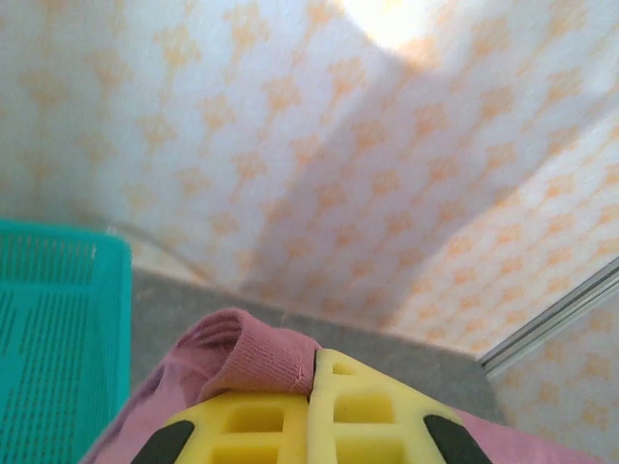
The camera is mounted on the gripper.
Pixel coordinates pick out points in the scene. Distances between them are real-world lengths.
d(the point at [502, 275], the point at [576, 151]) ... 29.1 centimetres.
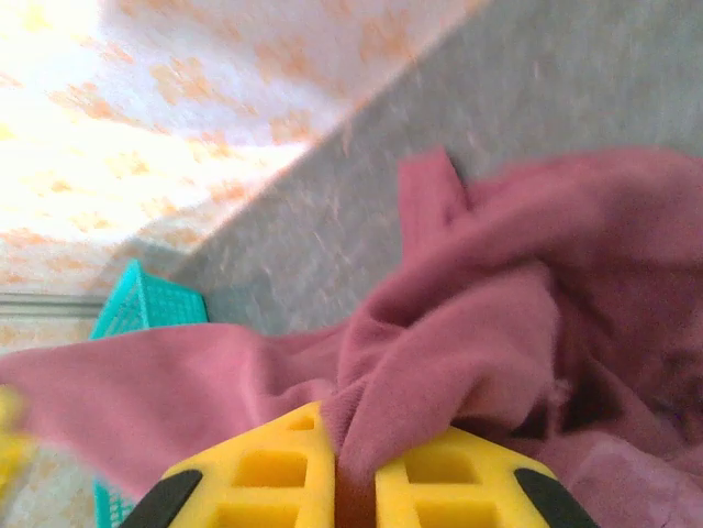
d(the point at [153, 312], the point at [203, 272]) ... 12.0 centimetres.
